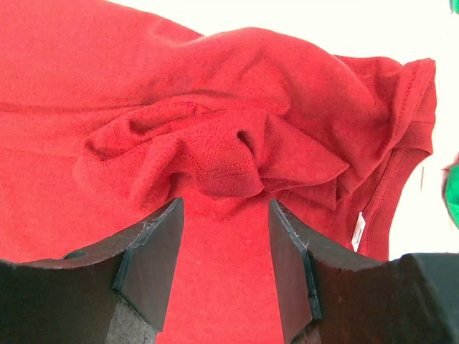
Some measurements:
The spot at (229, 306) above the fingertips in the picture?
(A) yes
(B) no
(B)
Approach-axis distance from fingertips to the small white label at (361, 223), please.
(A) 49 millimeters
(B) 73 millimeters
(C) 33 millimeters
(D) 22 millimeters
(C)
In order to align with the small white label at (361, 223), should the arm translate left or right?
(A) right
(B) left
(A)
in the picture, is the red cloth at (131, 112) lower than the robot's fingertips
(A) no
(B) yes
(A)
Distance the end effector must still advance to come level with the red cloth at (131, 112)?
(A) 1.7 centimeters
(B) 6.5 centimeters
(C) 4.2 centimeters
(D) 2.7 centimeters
(B)
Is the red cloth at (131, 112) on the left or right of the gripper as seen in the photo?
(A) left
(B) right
(A)
